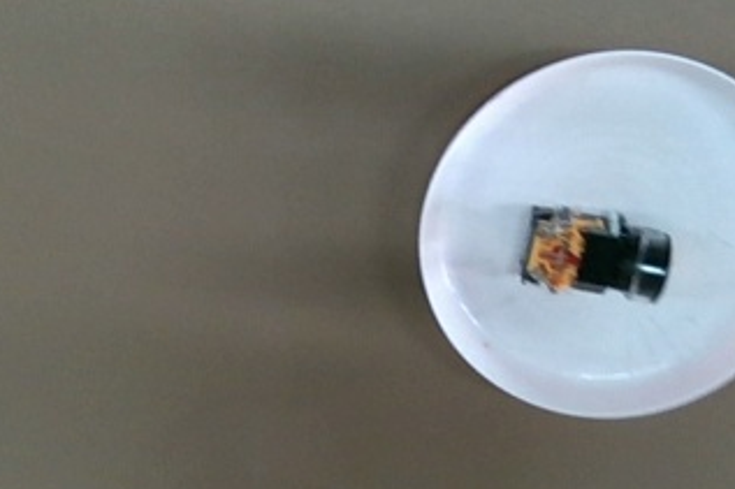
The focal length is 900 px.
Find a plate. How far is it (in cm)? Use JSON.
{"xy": [657, 140], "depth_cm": 42.2}
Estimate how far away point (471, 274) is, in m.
0.454
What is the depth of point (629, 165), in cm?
42.8
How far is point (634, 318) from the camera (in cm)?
45.5
